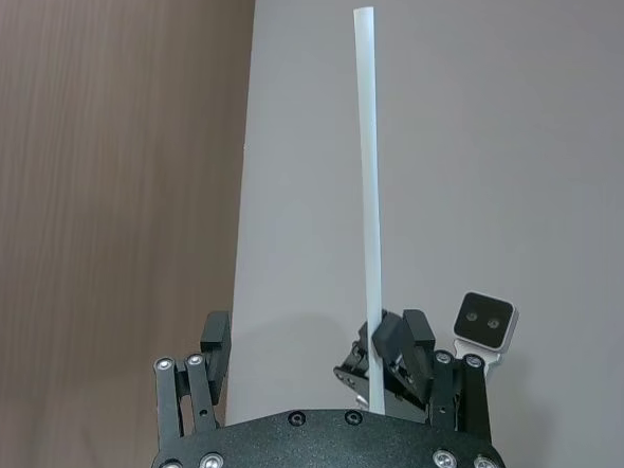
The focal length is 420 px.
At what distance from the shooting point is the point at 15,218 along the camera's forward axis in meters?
0.416

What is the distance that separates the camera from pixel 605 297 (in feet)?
1.786

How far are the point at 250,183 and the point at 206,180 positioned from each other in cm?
12.2

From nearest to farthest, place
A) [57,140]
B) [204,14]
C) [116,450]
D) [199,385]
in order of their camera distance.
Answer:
[199,385] < [57,140] < [116,450] < [204,14]

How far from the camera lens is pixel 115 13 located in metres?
0.535

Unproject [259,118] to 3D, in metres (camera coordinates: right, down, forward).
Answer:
(-0.106, -0.235, 0.843)

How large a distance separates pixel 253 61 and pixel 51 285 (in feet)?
1.955

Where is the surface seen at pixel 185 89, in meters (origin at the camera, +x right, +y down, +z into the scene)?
(-0.207, -0.237, 0.677)

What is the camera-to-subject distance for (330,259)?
76.8 cm

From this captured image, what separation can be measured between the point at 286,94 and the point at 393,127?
240 millimetres

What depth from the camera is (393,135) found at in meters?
0.698

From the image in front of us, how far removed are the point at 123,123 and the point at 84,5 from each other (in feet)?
0.464

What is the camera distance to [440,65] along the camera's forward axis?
664mm

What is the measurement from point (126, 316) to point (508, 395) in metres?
0.557

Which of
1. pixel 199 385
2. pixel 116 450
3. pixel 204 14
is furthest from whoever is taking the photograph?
pixel 204 14

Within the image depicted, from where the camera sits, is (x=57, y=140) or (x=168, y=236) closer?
(x=57, y=140)

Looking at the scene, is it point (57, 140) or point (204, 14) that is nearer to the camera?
point (57, 140)

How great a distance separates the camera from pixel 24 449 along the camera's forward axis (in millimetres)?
438

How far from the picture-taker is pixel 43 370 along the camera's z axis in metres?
0.456

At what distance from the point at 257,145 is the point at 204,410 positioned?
74.7 cm

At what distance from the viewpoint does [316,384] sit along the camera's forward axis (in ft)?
2.531

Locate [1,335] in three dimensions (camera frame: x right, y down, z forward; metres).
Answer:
(-0.316, 0.103, 0.409)

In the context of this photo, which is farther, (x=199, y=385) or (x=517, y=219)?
(x=517, y=219)
